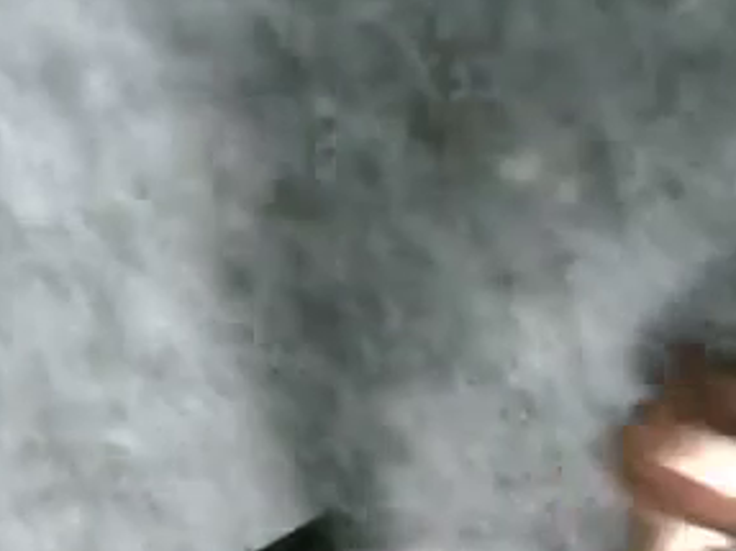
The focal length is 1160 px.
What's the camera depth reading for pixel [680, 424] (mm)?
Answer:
102
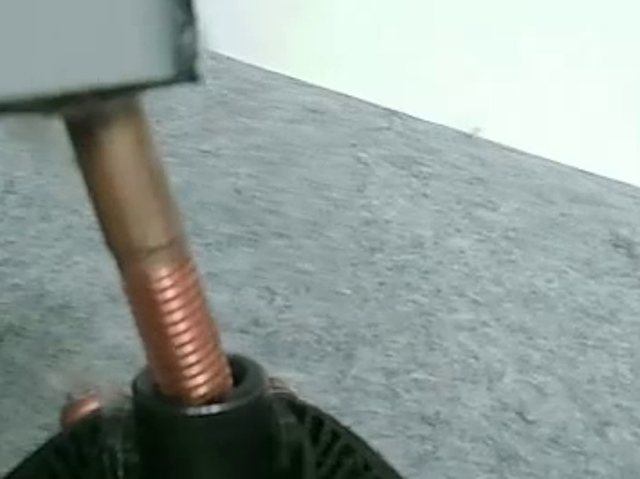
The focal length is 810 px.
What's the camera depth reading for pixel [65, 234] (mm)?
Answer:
322
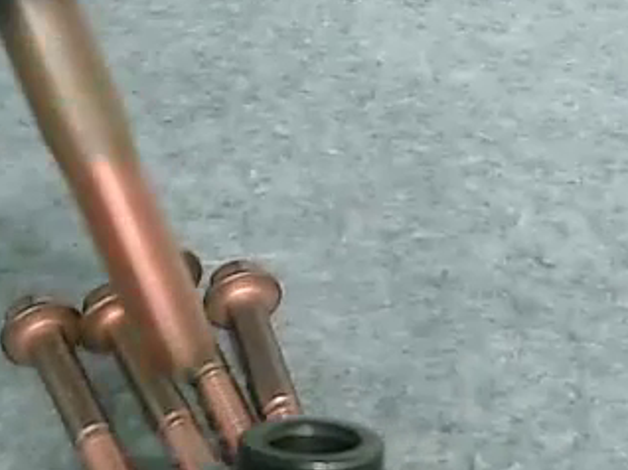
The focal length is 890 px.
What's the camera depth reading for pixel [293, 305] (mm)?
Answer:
242
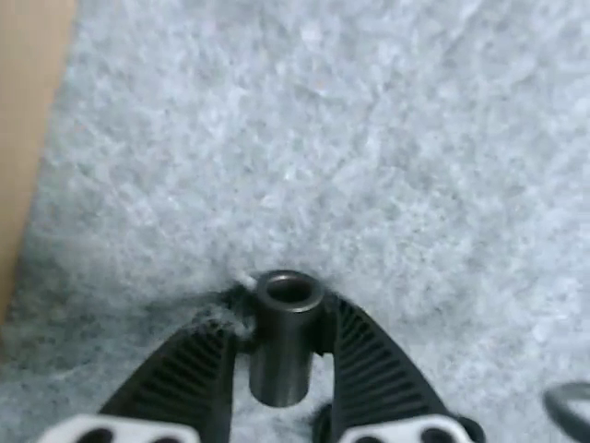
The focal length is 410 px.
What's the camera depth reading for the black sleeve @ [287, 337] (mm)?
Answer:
108
